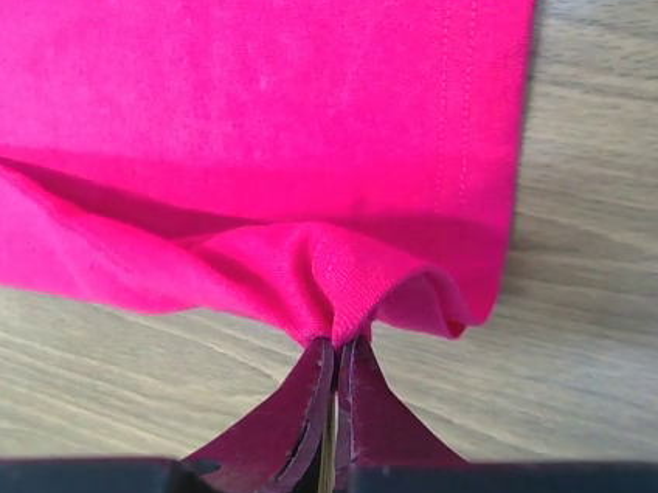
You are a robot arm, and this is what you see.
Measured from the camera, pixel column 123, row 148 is 0.21 m away.
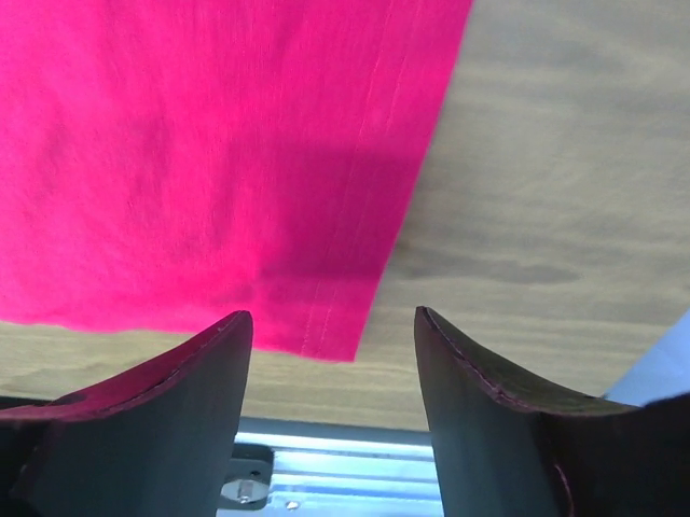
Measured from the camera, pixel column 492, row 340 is 0.19 m away.
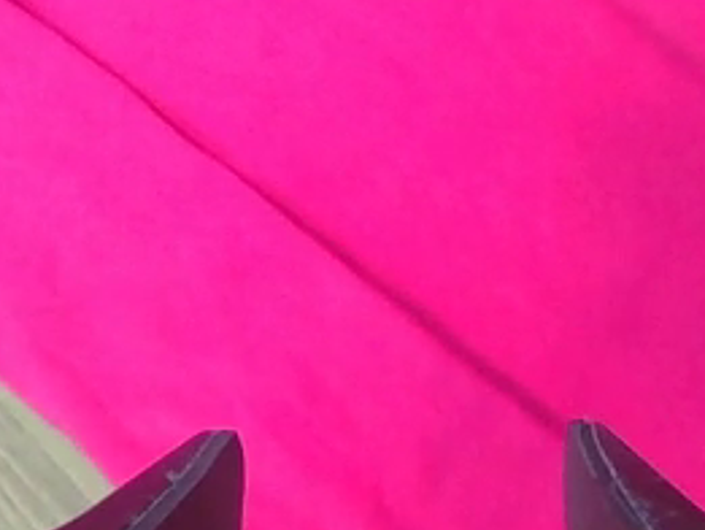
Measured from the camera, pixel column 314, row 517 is 0.27 m away.
